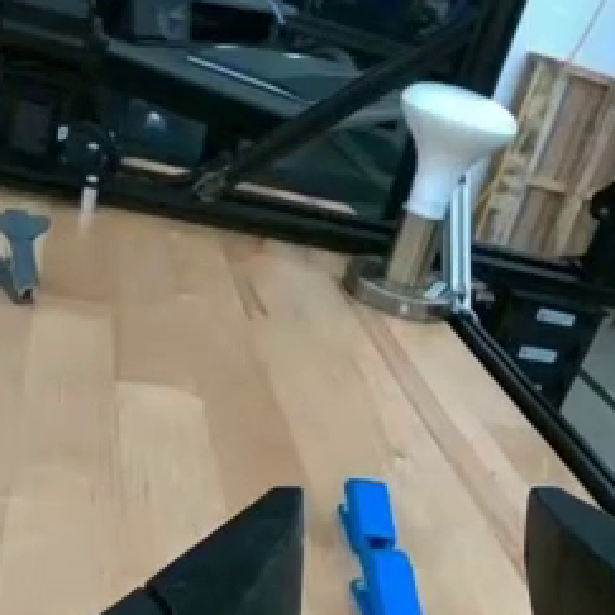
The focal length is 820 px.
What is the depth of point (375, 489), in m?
0.405
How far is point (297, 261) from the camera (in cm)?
74.9
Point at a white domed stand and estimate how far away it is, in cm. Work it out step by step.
Pixel: (461, 127)
Edge pixels: (392, 314), (466, 91)
Span in pixels = sqrt((466 - 392)^2 + (314 - 91)^2) = 235 px
Physical span ≈ 19.0 cm
Distance from the camera = focal length * physical span / span in pixels = 820 * 19.0 / 235 = 66.3 cm
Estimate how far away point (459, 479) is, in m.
0.490
